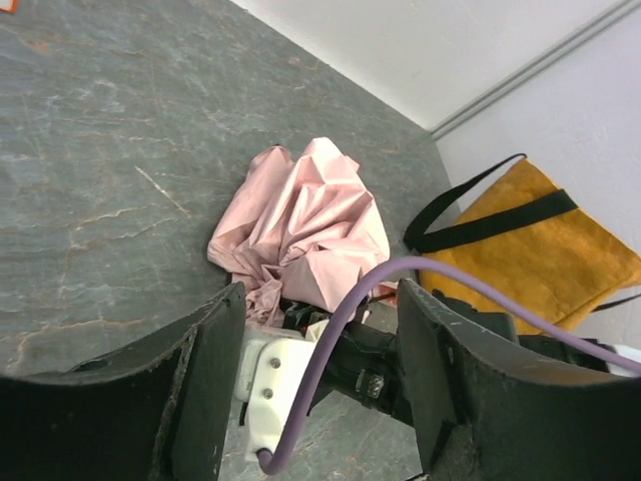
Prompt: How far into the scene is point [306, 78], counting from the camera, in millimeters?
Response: Looks like 680 mm.

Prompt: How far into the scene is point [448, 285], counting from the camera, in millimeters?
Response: Looks like 614 mm.

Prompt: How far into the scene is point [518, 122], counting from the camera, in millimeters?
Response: Looks like 929 mm.

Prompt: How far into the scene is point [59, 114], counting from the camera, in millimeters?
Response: Looks like 340 mm.

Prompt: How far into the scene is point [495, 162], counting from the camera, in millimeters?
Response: Looks like 954 mm.

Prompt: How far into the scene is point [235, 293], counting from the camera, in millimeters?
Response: Looks like 134 mm.

